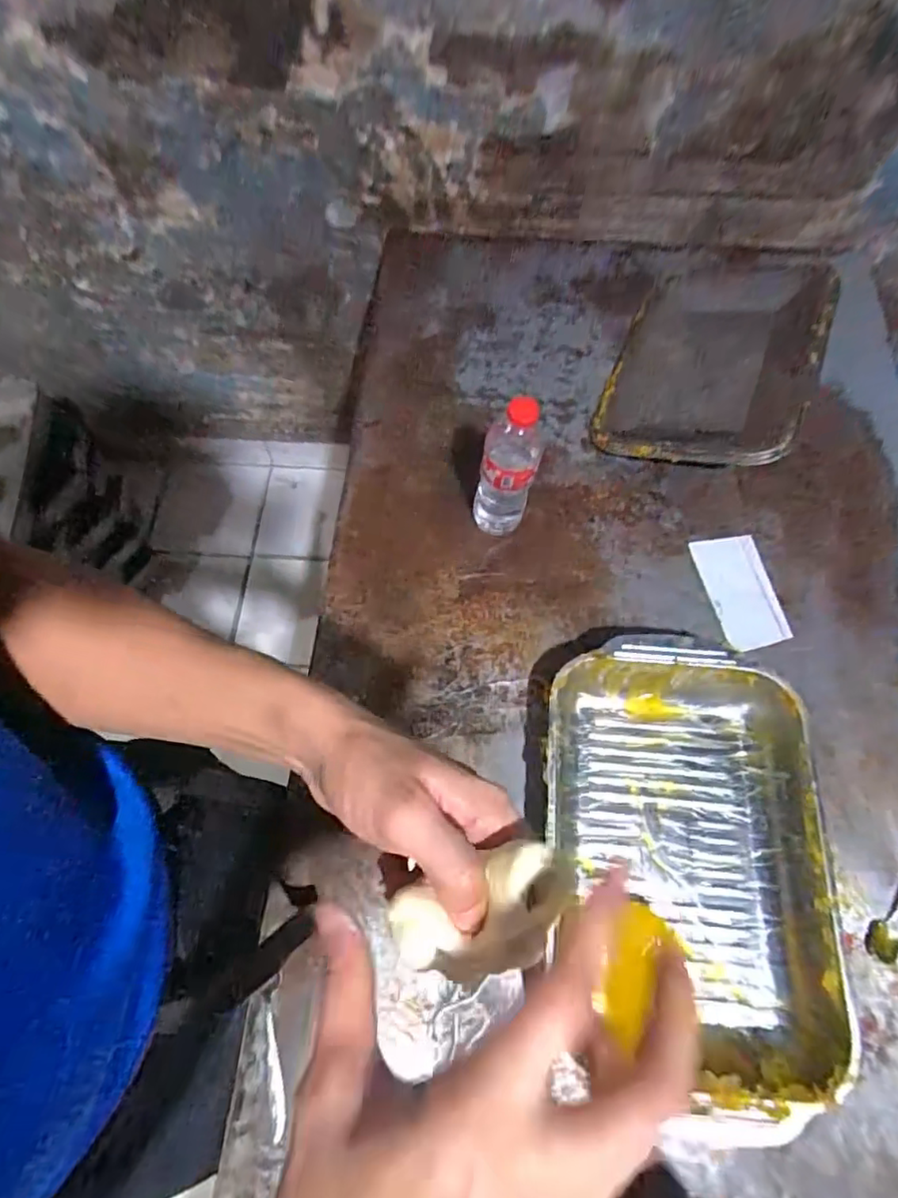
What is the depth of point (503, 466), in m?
0.672
